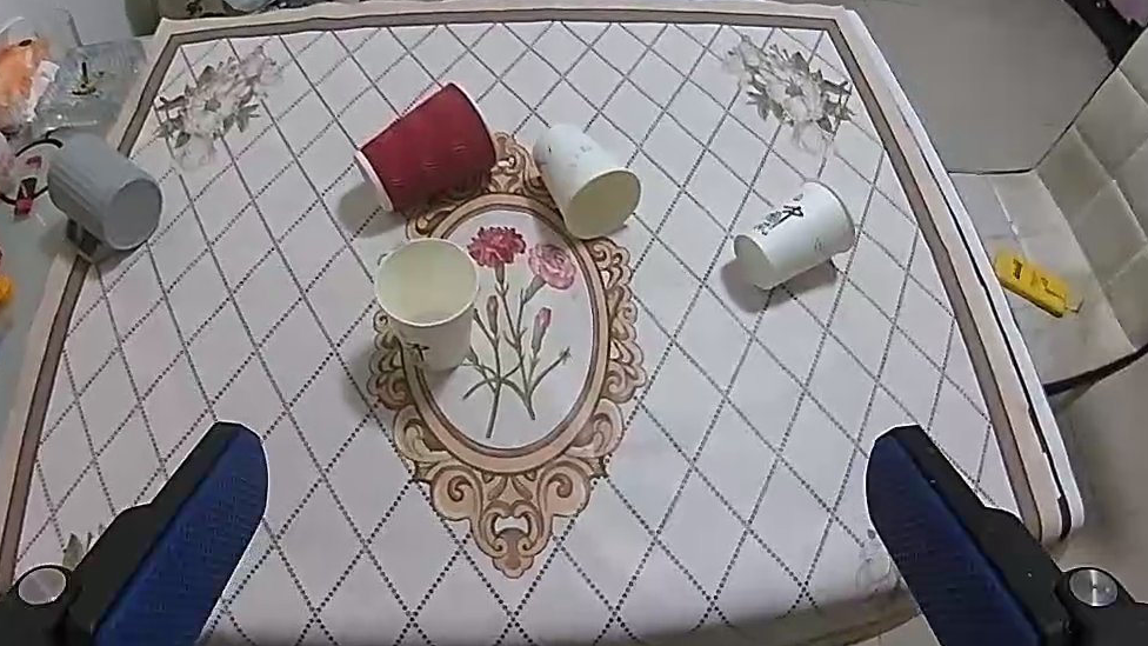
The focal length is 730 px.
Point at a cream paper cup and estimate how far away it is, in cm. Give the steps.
Position in the image: (427, 304)
Edge pixels: (417, 348), (432, 237)
Apparent span = √((432 − 417)² + (348 − 237)²) = 112 px
True span ≈ 8.0 cm
Distance = focal length × true span / apparent span = 730 × 8.0 / 112 = 52.1 cm
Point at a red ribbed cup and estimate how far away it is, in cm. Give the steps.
Position in the image: (431, 160)
Edge pixels: (376, 192), (481, 118)
Apparent span = √((481 − 376)² + (192 − 118)²) = 128 px
True span ≈ 11.0 cm
Distance = focal length × true span / apparent span = 730 × 11.0 / 128 = 62.7 cm
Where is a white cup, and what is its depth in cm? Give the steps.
Position in the image: (589, 180)
Edge pixels: (563, 124), (616, 231)
Apparent span = √((616 − 563)² + (231 − 124)²) = 119 px
True span ≈ 10.4 cm
Distance = focal length × true span / apparent span = 730 × 10.4 / 119 = 63.8 cm
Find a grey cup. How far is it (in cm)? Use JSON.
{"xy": [104, 198], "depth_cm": 54.9}
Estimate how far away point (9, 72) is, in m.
0.692
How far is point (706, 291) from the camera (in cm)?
60.4
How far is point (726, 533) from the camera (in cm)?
47.4
